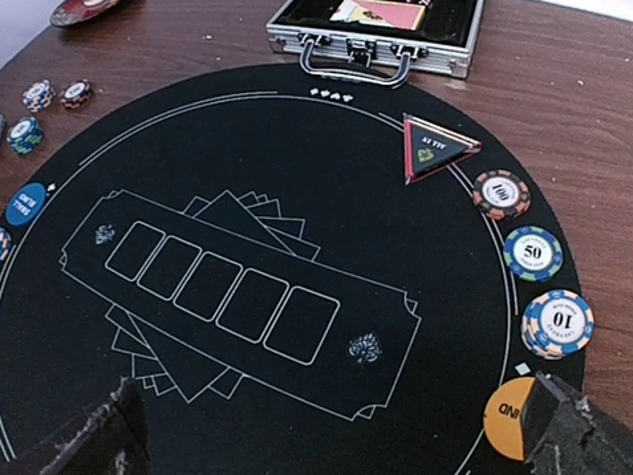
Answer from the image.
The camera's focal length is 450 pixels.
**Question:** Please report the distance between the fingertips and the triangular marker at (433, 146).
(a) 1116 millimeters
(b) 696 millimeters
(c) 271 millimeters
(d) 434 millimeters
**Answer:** (c) 271 millimeters

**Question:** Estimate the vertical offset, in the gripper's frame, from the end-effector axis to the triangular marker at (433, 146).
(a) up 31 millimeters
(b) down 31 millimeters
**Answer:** (b) down 31 millimeters

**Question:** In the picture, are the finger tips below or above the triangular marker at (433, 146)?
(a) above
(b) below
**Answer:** (b) below

